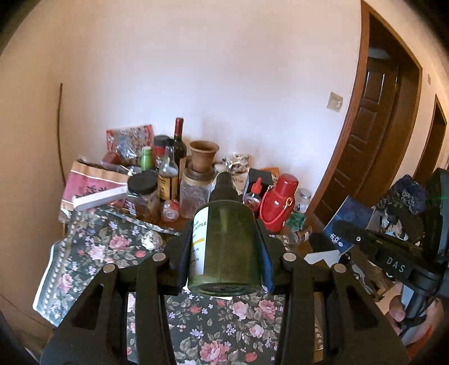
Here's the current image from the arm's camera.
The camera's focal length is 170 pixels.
Prompt: Is the clay pot located at (203, 150) narrow enough for a parallel gripper with a 4.6 cm stroke? Yes or no?
Response: no

Prompt: Please state how far the wine bottle located at (180, 146) has to travel left/right, up/down and forward/back, in directions relative to the camera, to get to the clay pot located at (203, 150).
Response: 9.0 cm right, 2.8 cm down and 7.2 cm back

